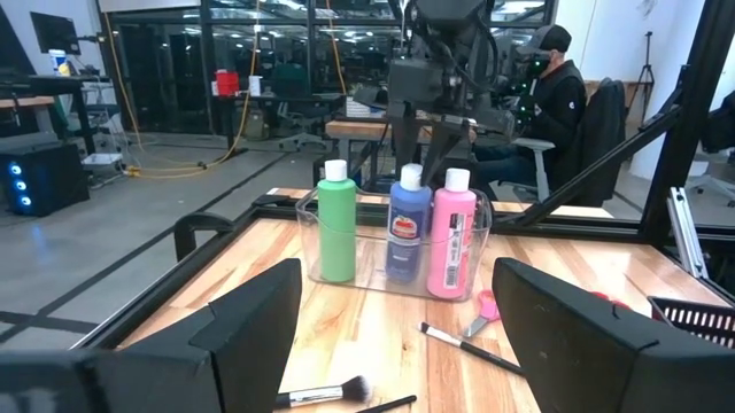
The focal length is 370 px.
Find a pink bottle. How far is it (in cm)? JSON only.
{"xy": [455, 200], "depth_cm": 43.3}
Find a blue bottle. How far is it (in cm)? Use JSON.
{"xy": [409, 194], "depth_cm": 44.3}
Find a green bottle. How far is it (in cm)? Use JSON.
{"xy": [338, 188], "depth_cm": 46.0}
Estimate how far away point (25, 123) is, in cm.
299.1
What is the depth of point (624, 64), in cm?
391.0
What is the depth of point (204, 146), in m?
4.745
